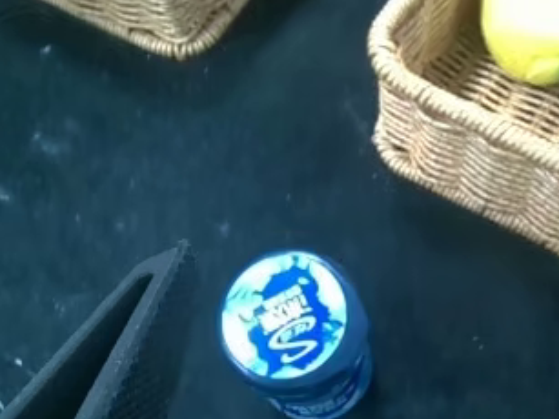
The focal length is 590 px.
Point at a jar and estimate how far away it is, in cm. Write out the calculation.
Location: (295, 334)
Opposite edges: (253, 384), (351, 286)
Span in the image = √((351 − 253)² + (384 − 286)²) = 139 px
Real span ≈ 4.4 cm
Distance from the camera = focal length × real span ÷ span in the image = 590 × 4.4 ÷ 139 = 18.7 cm
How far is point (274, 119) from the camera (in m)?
0.309
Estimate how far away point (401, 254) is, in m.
0.281
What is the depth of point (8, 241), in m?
0.292
